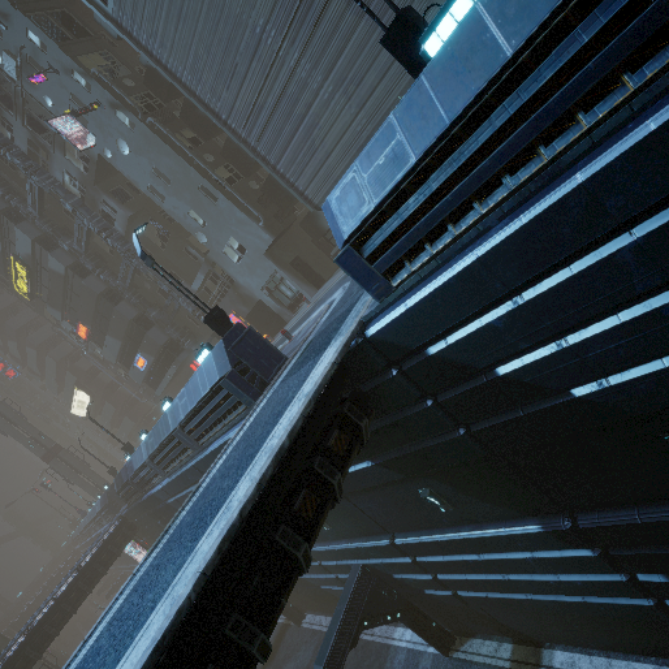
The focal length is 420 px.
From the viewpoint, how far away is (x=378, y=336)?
7.69 meters

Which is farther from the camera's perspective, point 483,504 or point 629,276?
point 483,504

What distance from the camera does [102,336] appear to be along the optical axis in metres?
36.2

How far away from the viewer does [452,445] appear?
28.9 ft

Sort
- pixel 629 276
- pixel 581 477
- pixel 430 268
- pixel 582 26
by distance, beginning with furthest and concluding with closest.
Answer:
pixel 581 477 → pixel 430 268 → pixel 629 276 → pixel 582 26

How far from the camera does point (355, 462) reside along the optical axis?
1111 centimetres

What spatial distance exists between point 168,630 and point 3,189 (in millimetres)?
36241

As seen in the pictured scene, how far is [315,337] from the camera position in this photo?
1167 cm

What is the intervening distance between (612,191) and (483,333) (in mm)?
2608

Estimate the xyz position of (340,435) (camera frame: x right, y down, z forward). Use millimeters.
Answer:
(100, 1951, 8061)

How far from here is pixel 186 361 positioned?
35.4 metres

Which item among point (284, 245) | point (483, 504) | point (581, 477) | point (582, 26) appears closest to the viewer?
point (582, 26)

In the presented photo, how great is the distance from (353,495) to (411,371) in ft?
21.2

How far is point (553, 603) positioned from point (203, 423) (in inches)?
462

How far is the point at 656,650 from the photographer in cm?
1094

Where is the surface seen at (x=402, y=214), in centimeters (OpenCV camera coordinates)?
(105, -186, 647)

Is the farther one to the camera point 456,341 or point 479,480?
point 479,480

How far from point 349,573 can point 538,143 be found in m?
15.5

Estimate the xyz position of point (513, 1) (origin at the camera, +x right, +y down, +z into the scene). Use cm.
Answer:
(198, -369, 468)

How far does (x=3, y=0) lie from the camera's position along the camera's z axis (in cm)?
2155

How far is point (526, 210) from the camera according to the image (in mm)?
5352

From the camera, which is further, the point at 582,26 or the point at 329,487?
the point at 329,487

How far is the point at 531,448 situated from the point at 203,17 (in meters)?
19.1
